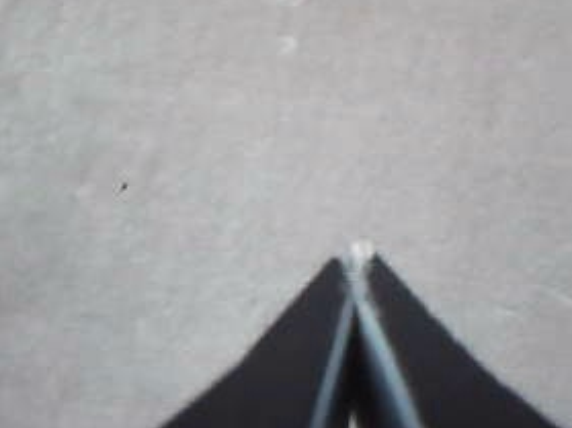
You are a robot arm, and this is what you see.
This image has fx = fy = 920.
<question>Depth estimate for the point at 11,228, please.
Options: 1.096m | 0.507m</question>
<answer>0.507m</answer>
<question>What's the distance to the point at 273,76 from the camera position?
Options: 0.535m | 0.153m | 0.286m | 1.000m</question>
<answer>0.535m</answer>
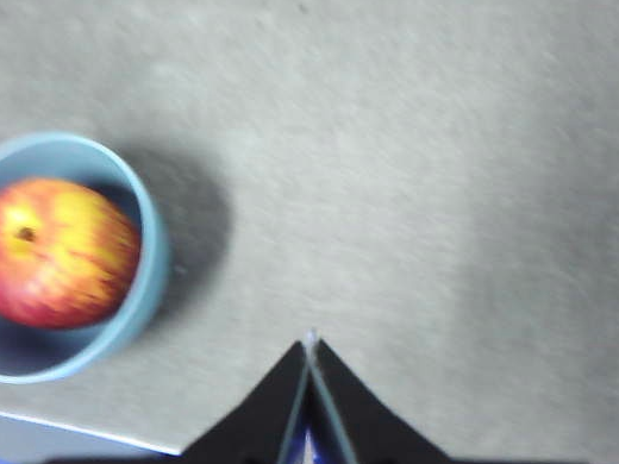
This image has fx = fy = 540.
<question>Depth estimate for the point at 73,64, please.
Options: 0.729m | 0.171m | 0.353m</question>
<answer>0.353m</answer>
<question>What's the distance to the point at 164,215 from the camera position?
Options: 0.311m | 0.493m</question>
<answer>0.311m</answer>
